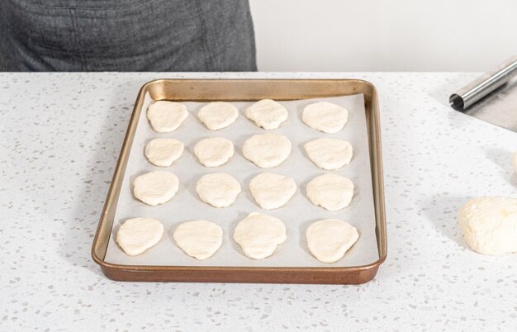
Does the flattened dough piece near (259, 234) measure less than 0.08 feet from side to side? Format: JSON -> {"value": false}
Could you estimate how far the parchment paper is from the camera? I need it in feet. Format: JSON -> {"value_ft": 4.1}
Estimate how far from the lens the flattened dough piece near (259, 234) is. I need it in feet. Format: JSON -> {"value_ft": 3.9}
